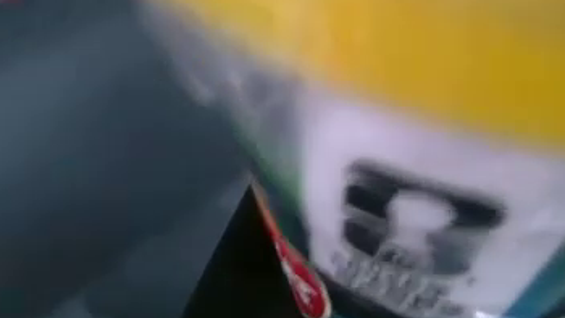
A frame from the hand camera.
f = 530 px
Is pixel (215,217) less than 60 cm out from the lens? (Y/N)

Y

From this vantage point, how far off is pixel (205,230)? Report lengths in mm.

276 mm.

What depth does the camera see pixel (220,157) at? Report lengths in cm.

Looks like 29.2 cm.

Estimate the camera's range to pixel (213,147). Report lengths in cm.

Maybe 29.3 cm.

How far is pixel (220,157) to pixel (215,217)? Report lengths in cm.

Around 3.3 cm, point to point.

